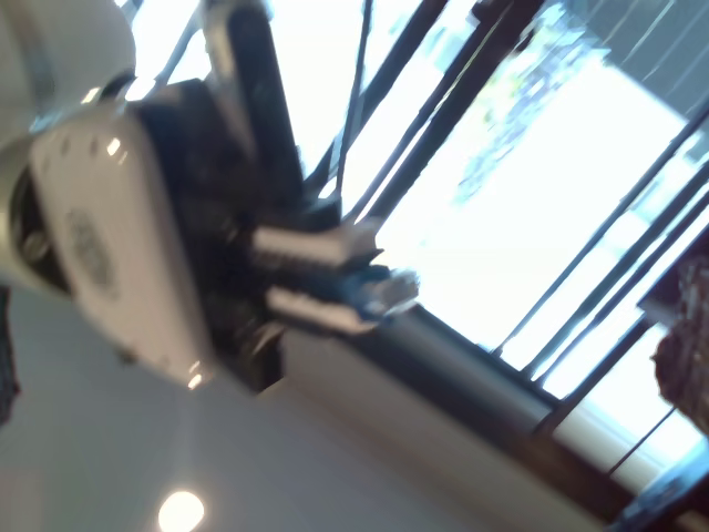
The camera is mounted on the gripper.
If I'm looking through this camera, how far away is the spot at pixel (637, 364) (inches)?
Close to 94 in.
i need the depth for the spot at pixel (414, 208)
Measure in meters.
Looks like 2.62 m.
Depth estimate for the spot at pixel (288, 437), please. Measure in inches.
74 in or so.
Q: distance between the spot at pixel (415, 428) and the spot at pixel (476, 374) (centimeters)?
About 30 cm.
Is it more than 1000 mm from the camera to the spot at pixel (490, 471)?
yep
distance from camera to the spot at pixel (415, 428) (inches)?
I'd estimate 98 in.
